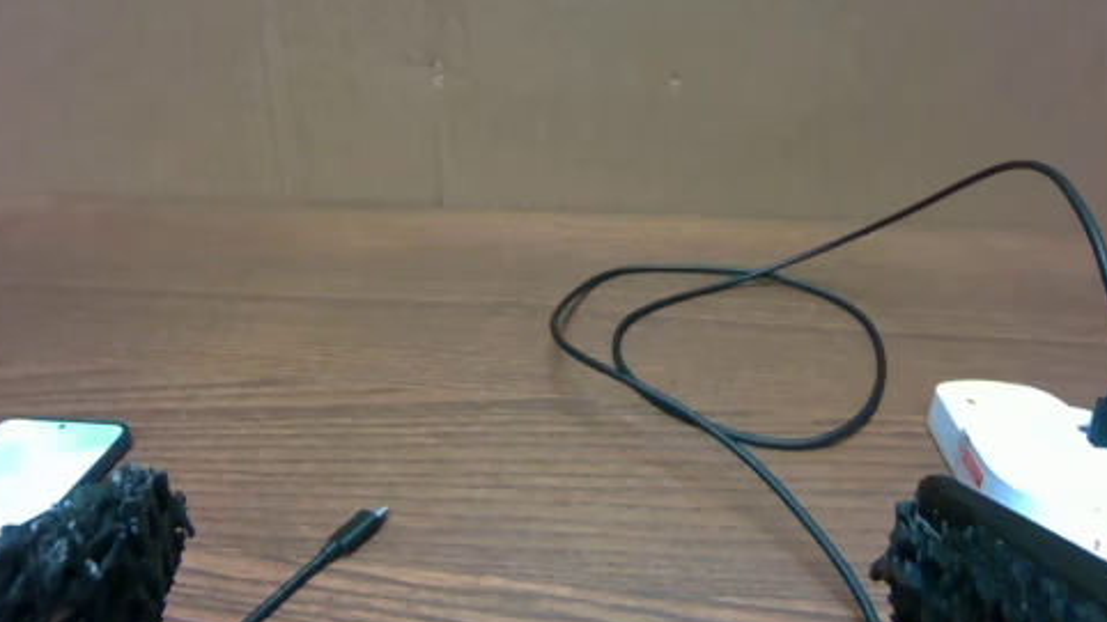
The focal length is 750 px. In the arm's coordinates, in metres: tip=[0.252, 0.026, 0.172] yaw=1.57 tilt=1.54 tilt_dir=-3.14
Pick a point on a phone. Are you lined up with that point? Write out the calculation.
Phone: at (19, 469)
Spot straight below the gripper: below the picture
Offset right in the picture ≈ -0.263 m
Offset up in the picture ≈ 0.203 m
Picture right, in the arm's axes = (cos(yaw), sin(yaw)) = (cos(1.57), sin(1.57)) = (0.001, 1.000)
Picture up, in the arm's axes = (-sin(yaw), cos(yaw)) = (-1.000, 0.001)
Move = offset right × picture right + offset up × picture up = -0.263 × (0.001, 1.000) + 0.203 × (-1.000, 0.001) = (-0.203, -0.263) m
Target = tip + move = (0.252, 0.026) + (-0.203, -0.263) = (0.049, -0.237) m
Length of the move = √((-0.203)² + (-0.263)²) = 0.332 m
Lined up (within 0.02 m)? 0.332 ≥ 0.02, so no
